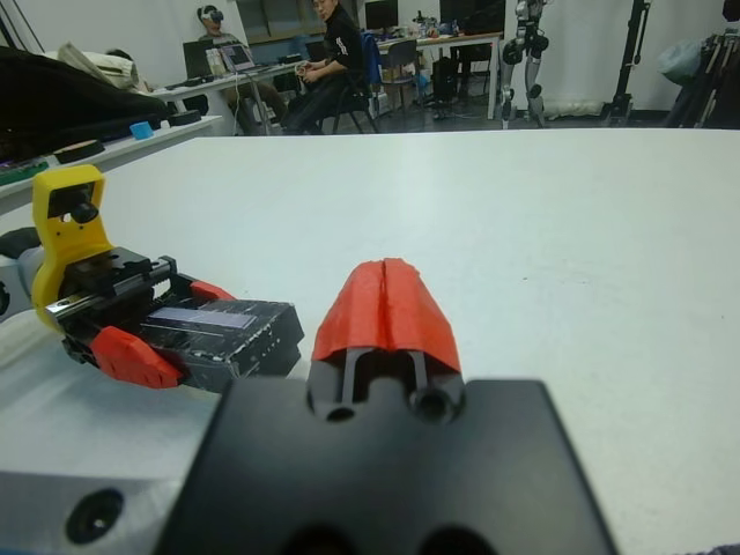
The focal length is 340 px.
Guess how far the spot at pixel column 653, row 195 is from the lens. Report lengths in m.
0.345 m
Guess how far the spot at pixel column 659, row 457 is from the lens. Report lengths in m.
0.141 m
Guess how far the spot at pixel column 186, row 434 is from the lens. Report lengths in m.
0.184 m
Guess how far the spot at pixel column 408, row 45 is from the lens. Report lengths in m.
2.574 m
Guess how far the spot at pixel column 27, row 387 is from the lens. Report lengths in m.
0.231 m
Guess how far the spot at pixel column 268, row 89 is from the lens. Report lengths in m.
2.773 m
